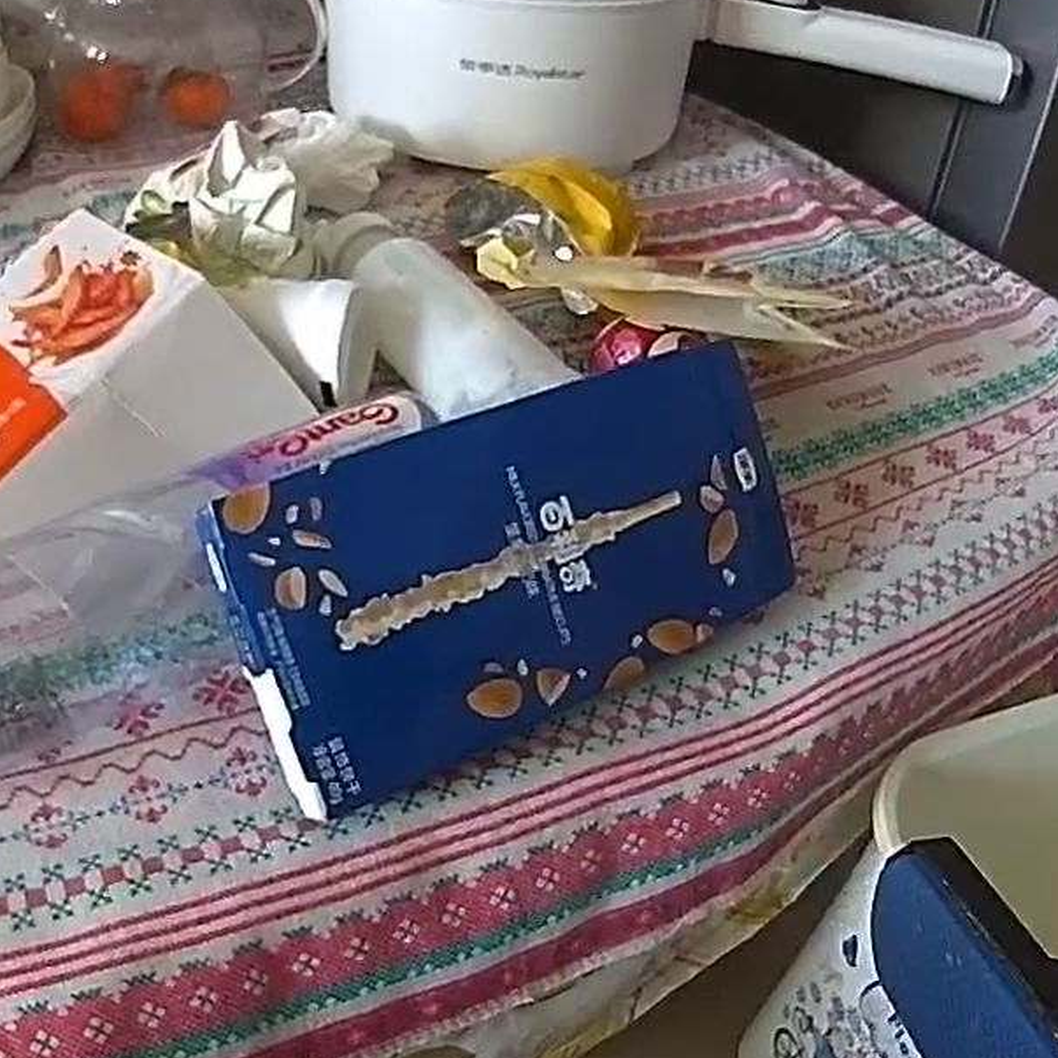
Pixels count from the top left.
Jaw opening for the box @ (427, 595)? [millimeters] 90
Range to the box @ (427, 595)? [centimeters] 29.9
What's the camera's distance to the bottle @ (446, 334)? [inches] 16.0
